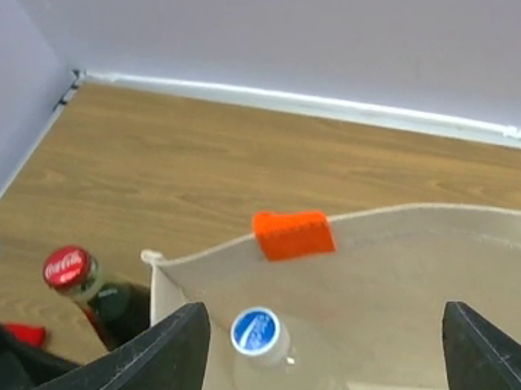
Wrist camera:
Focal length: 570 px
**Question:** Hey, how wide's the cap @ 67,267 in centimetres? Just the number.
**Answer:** 2.7

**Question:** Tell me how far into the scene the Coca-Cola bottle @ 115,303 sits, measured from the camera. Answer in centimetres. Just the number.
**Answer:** 35.5

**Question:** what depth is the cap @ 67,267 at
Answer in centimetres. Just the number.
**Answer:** 32.1

